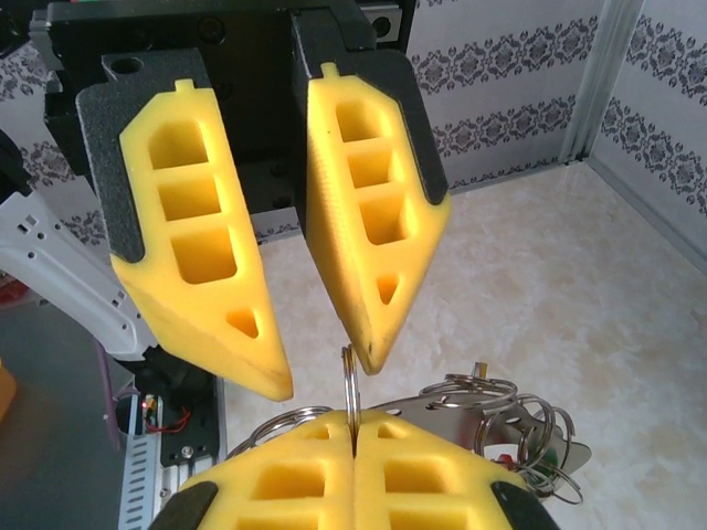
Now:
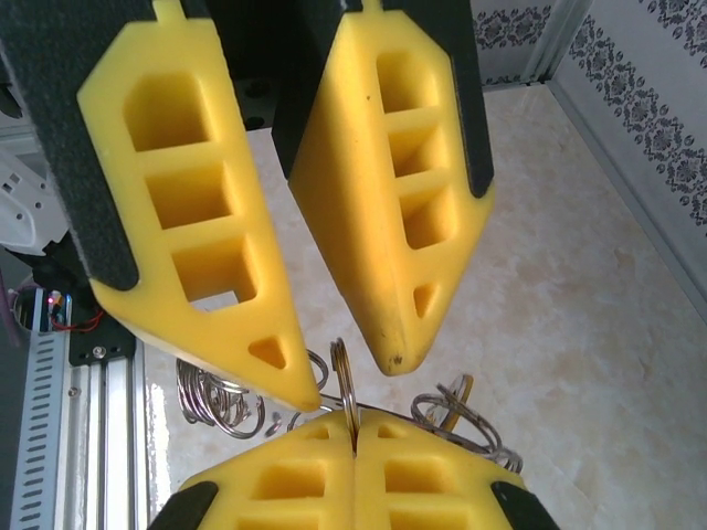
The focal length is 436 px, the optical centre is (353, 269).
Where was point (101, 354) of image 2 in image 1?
[188, 454]
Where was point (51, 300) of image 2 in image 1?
[145, 405]
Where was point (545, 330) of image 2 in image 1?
[630, 402]
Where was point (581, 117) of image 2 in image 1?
[626, 186]
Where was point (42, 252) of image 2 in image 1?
[142, 357]
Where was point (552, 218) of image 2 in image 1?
[615, 285]
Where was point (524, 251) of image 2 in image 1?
[591, 321]
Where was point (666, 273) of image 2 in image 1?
out of view
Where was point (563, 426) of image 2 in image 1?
[676, 512]
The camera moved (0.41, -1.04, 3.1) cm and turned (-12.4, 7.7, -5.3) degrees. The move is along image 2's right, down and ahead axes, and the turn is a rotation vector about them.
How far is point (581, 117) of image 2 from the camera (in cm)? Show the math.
In image 1: (626, 186)
Lens distortion: small
With the camera's turn undone = (626, 186) rotated by (12.4, -7.7, 5.3) degrees = (574, 116)
Shift in x = 574 - 581 = -7 px, too small to triangulate
Depth ≈ 75.1 cm
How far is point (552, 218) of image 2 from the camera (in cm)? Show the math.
In image 1: (615, 285)
Lens distortion: small
With the camera's turn undone = (615, 285) rotated by (12.4, -7.7, 5.3) degrees = (545, 212)
Shift in x = 545 - 552 = -7 px, too small to triangulate
Depth ≈ 63.7 cm
